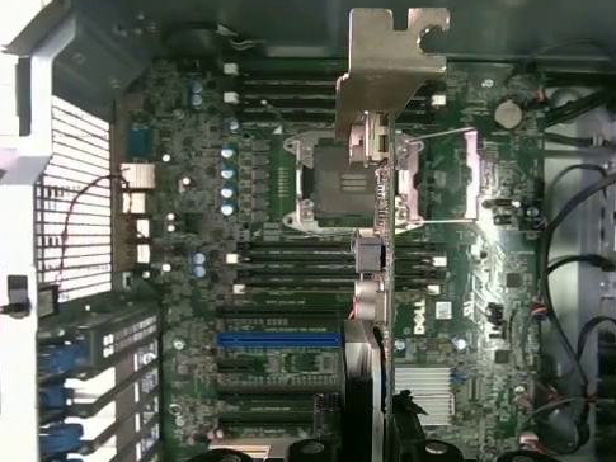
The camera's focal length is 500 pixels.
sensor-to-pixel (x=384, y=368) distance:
13.4 cm
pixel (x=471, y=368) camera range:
36.4 cm
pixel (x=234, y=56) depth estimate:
37.0 cm
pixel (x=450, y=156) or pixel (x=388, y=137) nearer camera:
Pixel (x=388, y=137)
